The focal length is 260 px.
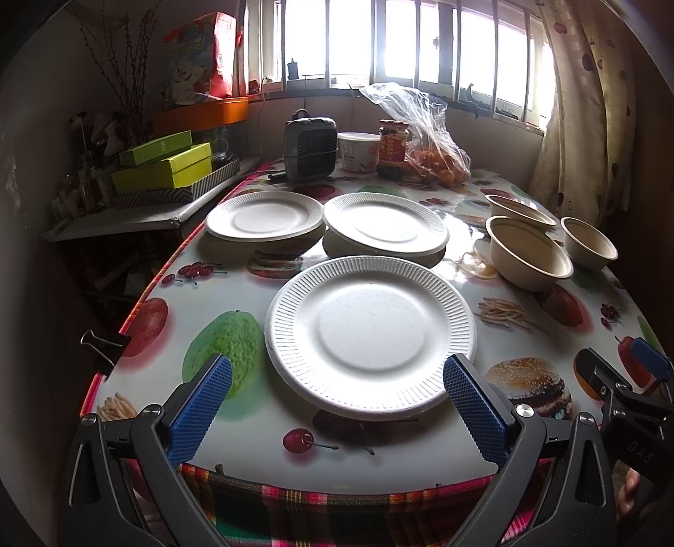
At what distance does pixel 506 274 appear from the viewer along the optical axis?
24.7 centimetres

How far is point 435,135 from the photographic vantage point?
53.0 cm

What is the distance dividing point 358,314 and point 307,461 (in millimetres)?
130

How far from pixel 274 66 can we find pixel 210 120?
0.352 m

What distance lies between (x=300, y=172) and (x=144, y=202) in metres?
0.394

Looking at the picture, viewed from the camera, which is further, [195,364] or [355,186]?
[355,186]

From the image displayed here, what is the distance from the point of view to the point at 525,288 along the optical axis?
0.237 meters

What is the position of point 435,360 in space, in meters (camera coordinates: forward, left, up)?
(0.182, -0.077, -0.060)

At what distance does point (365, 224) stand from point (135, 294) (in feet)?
2.305

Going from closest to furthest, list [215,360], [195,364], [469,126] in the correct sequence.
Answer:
1. [215,360]
2. [195,364]
3. [469,126]

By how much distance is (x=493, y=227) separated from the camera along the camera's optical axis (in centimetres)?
28.0

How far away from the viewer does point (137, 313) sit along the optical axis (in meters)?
0.220

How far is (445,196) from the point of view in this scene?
1.538 feet

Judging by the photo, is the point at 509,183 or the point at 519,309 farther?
the point at 509,183

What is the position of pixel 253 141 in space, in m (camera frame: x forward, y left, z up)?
(0.744, 0.274, 0.470)

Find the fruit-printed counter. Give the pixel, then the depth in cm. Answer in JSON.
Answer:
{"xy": [236, 286], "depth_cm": 25.5}

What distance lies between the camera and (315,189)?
47.2 cm

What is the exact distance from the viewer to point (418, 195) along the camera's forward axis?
1.517 feet
